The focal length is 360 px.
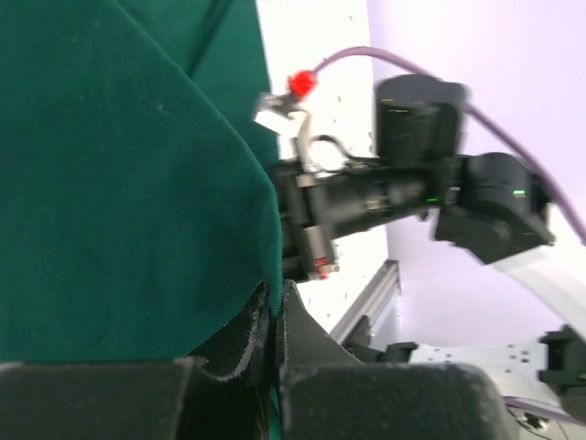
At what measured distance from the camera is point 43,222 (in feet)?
0.692

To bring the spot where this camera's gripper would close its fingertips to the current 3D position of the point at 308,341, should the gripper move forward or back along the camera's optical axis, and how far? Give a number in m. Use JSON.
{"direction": "back", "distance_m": 0.065}

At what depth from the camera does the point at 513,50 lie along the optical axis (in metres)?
0.585

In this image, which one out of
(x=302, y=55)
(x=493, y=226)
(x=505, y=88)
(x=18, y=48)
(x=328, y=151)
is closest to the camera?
(x=18, y=48)

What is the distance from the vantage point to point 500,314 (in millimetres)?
771

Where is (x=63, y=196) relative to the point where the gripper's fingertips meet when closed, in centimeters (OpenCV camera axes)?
(-13.4, -4.0, 6.5)

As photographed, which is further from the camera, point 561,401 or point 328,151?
point 328,151

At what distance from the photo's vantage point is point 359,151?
662mm

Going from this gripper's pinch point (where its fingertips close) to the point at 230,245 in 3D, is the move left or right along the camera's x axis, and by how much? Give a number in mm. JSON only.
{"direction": "left", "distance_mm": 24}

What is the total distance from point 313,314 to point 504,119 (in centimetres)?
47.8

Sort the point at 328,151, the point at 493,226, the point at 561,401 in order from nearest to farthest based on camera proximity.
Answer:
1. the point at 493,226
2. the point at 561,401
3. the point at 328,151

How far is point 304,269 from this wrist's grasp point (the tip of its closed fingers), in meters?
0.160

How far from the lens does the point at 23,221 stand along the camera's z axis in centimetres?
20.8

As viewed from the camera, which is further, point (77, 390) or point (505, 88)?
point (505, 88)

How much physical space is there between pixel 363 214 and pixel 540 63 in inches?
19.76

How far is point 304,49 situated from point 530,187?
353 millimetres

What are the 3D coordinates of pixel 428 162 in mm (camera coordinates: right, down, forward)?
(100, -47, 277)

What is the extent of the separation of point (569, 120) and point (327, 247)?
545 mm

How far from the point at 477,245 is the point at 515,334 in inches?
24.87

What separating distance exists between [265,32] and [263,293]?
0.396 meters

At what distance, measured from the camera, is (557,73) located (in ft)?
1.859

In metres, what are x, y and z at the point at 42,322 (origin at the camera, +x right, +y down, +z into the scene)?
(-0.151, 0.058, 0.208)

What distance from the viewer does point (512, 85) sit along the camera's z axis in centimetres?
60.3

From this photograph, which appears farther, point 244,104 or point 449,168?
point 244,104

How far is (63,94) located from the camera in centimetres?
21.1

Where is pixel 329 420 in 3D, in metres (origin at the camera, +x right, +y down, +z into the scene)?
(0.003, 0.017, 0.030)

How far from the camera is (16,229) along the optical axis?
0.677ft
